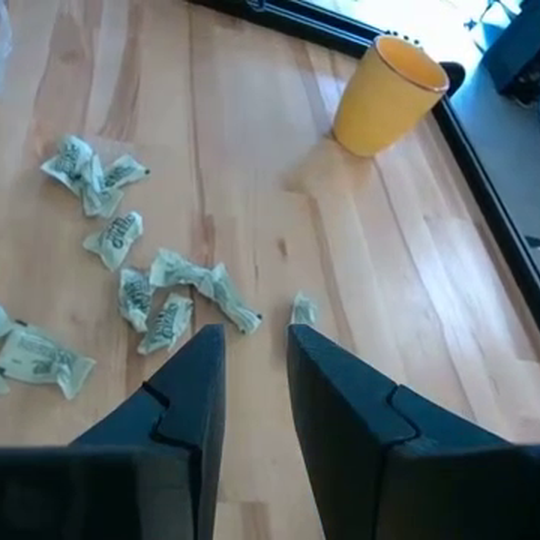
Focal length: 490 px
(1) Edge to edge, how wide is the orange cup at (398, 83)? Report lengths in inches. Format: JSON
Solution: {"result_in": 3.1}
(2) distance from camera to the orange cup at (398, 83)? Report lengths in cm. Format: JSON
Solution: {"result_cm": 45.7}
